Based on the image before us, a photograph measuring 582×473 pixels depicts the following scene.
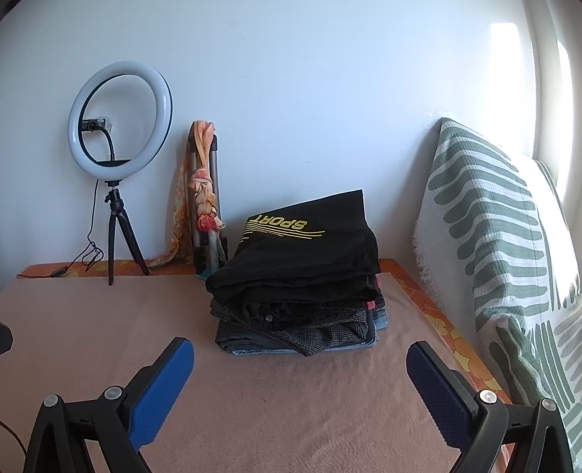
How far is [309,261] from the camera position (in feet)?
1.15

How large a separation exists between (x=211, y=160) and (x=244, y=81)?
0.20 m

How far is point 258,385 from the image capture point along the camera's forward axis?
1.026 ft

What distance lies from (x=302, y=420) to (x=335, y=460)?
0.07 meters

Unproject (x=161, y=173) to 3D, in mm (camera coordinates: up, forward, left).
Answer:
(156, 557, 309)

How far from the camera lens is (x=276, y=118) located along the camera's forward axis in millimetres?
543

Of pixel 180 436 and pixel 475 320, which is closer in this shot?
pixel 180 436

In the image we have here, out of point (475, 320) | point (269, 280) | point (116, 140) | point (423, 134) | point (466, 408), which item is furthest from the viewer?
point (423, 134)

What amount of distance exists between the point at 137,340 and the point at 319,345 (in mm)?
304

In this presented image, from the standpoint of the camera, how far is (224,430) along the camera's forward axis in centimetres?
24.1

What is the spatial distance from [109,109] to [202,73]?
0.794 feet

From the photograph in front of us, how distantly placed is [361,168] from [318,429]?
55.6cm

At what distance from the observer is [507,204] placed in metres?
0.46

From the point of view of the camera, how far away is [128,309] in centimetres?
42.7

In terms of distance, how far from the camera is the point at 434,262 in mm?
560

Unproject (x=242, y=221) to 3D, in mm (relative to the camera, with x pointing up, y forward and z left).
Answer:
(38, 630, 118)

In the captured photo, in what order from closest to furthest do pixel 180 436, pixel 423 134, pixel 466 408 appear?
pixel 466 408 → pixel 180 436 → pixel 423 134

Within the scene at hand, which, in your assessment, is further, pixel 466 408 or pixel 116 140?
pixel 116 140

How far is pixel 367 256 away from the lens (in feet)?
1.16

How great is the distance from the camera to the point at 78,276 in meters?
0.52

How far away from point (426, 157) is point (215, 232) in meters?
0.57

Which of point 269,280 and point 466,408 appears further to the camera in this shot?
point 269,280

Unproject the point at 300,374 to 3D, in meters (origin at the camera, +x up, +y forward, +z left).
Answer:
(-0.197, 0.337, -0.012)
